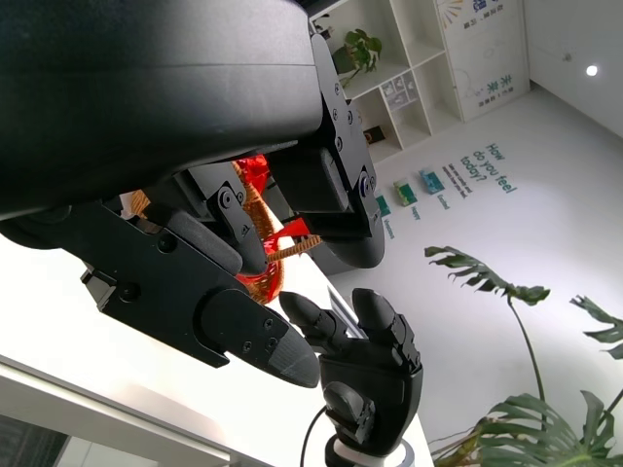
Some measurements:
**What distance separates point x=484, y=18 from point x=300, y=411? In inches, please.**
Somewhere around 149.1 inches.

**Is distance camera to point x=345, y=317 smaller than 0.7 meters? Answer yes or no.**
No

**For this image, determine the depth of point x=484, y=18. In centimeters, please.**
Approximately 331.9 centimeters.

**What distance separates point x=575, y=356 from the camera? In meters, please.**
Depth: 2.304 meters.

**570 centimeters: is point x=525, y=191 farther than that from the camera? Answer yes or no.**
No

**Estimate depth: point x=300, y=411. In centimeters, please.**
That's 55.4 centimeters.

